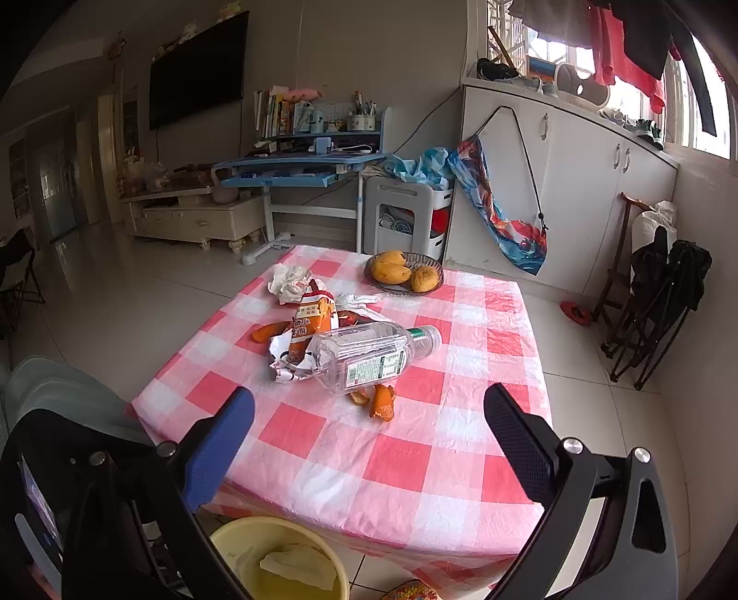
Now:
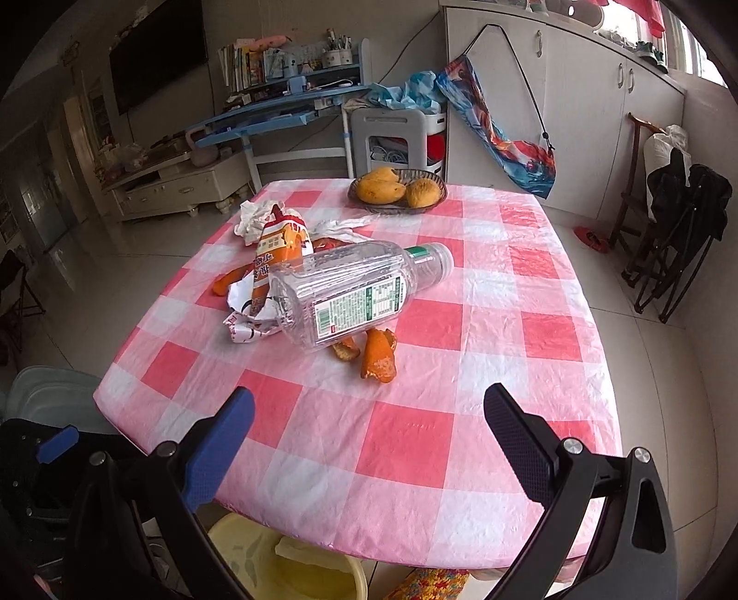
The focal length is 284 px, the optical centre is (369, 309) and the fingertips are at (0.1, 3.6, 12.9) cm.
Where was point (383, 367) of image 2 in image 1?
[386, 411]
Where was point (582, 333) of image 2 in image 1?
[534, 398]
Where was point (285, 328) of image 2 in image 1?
[319, 377]
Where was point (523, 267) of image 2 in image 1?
[496, 346]
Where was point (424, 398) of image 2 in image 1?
[412, 433]
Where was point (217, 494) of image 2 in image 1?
[255, 490]
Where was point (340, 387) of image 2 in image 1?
[354, 422]
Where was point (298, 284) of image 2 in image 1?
[339, 350]
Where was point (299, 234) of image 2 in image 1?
[329, 306]
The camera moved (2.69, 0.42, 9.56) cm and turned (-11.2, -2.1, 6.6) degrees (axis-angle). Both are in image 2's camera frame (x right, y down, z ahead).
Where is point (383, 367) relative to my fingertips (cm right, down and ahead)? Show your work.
Match in image 1: (386, 411)
Lens distortion: too large to triangulate
Estimated depth ≈ 19.7 cm
Right of the camera = (x - centre x) × depth / focal length = (383 - 369) × 19.7 / 284 = 1.0 cm
Down from the camera = (y - centre y) × depth / focal length = (367 - 309) × 19.7 / 284 = 4.0 cm
Offset = (right, down, depth) - fingertips = (1.0, 4.0, 19.7) - (0.1, 3.6, 12.9) = (0.9, 0.4, 6.8) cm
Is that point where the fingertips would close? no
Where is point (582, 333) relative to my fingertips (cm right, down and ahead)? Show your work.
Match in image 1: (534, 398)
Lens distortion: too large to triangulate
Estimated depth ≈ 20.9 cm
Right of the camera ≈ 19.8 cm
Down from the camera ≈ 2.2 cm
Offset = (right, down, depth) - fingertips = (19.8, 2.2, 20.9) - (0.1, 3.6, 12.9) = (19.7, -1.4, 8.0) cm
Is that point where the fingertips would close? no
